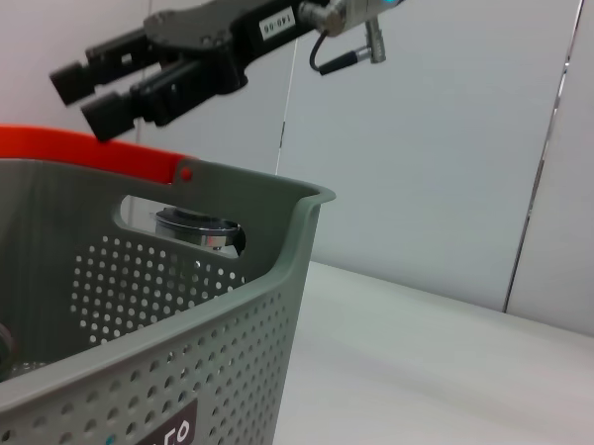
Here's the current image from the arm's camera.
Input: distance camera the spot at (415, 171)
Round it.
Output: ~86 cm
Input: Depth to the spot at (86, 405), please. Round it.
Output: ~19 cm
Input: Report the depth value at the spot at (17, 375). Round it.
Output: ~46 cm
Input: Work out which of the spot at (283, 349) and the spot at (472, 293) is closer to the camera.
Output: the spot at (283, 349)
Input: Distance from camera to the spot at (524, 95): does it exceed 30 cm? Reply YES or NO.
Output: YES
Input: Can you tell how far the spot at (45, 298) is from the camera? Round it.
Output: ~47 cm
